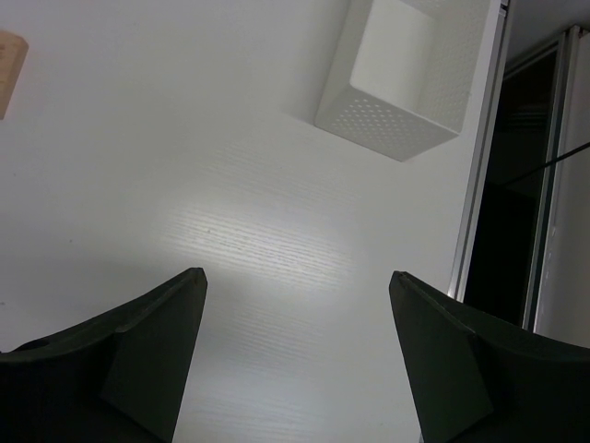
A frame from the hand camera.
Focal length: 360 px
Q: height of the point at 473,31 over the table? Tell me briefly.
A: Its height is 7.7 cm.
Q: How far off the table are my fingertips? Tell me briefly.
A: The drop is 23.1 cm.
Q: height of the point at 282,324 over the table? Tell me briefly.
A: It's 0.0 cm up.
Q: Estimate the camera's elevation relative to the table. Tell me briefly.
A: It's 37.6 cm up.
